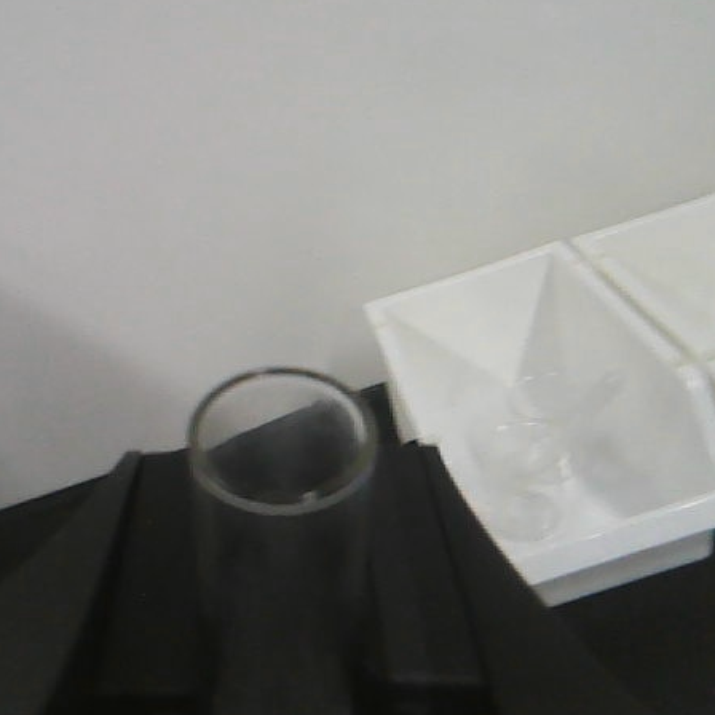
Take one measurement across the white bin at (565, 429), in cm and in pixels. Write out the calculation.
True size ≈ 23.9 cm
Opposite edges: (502, 261), (622, 581)
Apparent size = √((622 − 502)² + (581 − 261)²) = 342 px
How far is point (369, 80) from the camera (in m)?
0.58
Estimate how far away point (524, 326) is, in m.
0.61
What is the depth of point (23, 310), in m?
0.63
